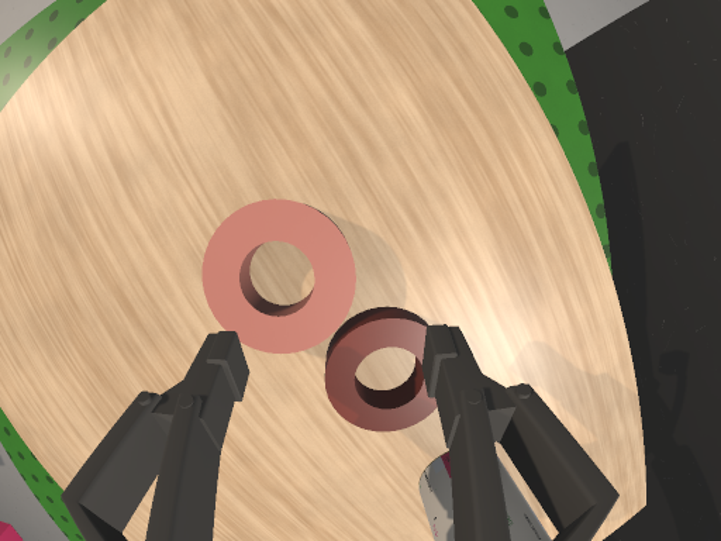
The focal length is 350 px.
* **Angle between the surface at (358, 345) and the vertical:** 90 deg
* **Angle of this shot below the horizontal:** 80 deg
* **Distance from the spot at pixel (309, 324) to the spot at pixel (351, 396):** 39 mm
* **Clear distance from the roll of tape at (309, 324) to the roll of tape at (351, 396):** 5 mm
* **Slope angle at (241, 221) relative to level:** 0 deg
